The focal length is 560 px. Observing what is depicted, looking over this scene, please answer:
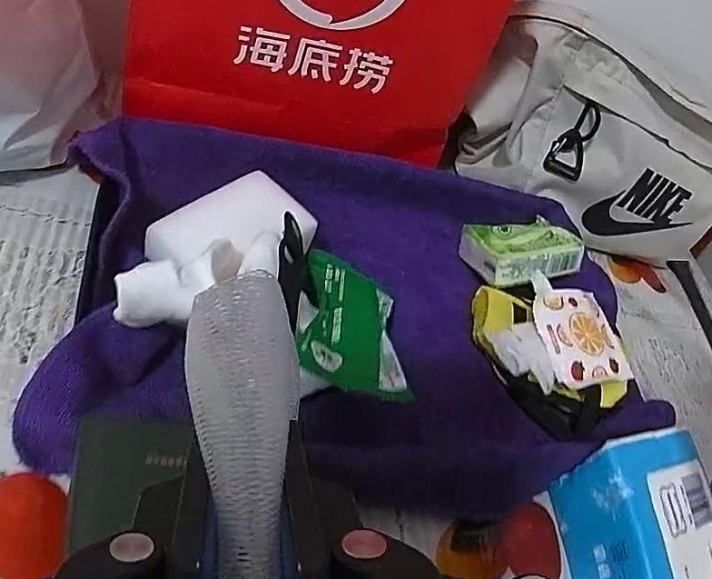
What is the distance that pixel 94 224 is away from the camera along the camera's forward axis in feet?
0.824

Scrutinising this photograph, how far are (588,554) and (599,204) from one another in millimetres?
281

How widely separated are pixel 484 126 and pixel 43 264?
32.2 cm

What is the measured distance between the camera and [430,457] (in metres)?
0.236

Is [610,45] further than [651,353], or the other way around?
[651,353]

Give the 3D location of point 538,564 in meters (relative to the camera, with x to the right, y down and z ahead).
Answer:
(0.105, 0.144, 0.264)

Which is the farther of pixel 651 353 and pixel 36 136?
pixel 651 353

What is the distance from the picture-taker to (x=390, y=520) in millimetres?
249

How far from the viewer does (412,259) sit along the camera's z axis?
1.212ft

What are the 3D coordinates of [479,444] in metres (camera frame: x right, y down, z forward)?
(0.060, 0.072, 0.252)

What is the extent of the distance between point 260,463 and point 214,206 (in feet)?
0.624

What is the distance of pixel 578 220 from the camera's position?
44.6 cm

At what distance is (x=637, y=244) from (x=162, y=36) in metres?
0.429

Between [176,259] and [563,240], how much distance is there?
252 millimetres

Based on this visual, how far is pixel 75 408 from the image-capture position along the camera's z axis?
0.189 metres

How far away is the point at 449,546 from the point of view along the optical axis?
25.2cm

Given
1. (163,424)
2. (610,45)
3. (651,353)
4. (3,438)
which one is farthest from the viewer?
(651,353)

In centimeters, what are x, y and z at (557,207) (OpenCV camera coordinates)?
(16.1, -6.3, 41.9)

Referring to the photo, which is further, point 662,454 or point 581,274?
point 581,274

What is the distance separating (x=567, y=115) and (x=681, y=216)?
17.3cm

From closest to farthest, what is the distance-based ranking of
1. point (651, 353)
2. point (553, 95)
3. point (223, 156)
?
1. point (223, 156)
2. point (553, 95)
3. point (651, 353)

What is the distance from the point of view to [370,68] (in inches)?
13.01

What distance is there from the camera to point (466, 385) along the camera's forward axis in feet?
1.029
